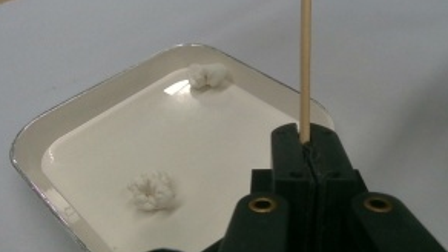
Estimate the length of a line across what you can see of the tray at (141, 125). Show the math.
Real size ≈ 15.0 cm
Edge pixels: (68, 228), (255, 70)
Size in pixels = √((255 − 68)² + (228 − 70)²) = 245 px
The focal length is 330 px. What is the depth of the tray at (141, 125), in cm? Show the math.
Distance = focal length × real size ÷ size in pixels = 330 × 15.0 ÷ 245 = 20.2 cm
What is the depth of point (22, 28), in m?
0.312
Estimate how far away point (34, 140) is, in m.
0.201
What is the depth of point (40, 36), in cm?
30.4
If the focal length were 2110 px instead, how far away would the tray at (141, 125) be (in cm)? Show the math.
Distance = focal length × real size ÷ size in pixels = 2110 × 15.0 ÷ 245 = 129.2 cm
